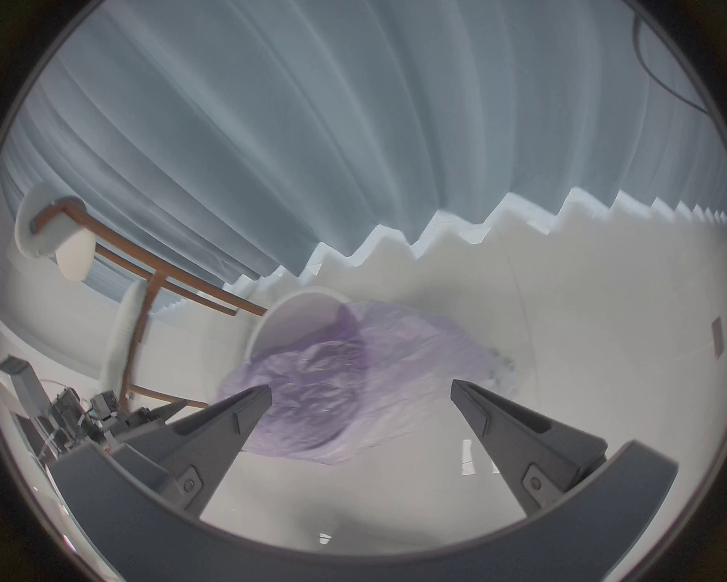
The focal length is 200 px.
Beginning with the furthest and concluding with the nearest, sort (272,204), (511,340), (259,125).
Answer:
(272,204) > (511,340) > (259,125)

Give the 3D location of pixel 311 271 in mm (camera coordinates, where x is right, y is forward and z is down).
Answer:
(-173, 653, -71)

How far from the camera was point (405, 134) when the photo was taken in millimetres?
280

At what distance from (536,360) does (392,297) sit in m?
0.342

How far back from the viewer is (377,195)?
422 mm

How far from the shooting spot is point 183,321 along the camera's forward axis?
106.5cm

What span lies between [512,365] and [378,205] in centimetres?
44.3

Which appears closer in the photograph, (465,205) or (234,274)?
(465,205)

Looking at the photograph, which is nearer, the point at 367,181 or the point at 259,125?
the point at 259,125

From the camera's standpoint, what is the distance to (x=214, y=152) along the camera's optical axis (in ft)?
1.022

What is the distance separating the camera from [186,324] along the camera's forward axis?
40.37 inches

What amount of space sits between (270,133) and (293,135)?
0.045 metres

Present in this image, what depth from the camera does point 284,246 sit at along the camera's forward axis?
1.817ft

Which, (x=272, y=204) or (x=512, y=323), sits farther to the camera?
(x=272, y=204)

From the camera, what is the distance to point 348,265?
1.918 feet

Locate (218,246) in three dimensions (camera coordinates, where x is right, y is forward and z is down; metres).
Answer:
(-0.453, 0.526, -0.145)

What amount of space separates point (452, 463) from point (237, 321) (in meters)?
0.846

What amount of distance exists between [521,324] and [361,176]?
1.495 feet

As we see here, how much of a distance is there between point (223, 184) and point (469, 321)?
624 mm

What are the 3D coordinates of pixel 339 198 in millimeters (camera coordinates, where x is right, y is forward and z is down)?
(-54, 436, -221)

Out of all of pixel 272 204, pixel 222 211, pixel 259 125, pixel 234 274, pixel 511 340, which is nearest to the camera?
pixel 259 125

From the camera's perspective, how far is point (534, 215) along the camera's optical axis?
0.371 meters

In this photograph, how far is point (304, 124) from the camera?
0.964 ft
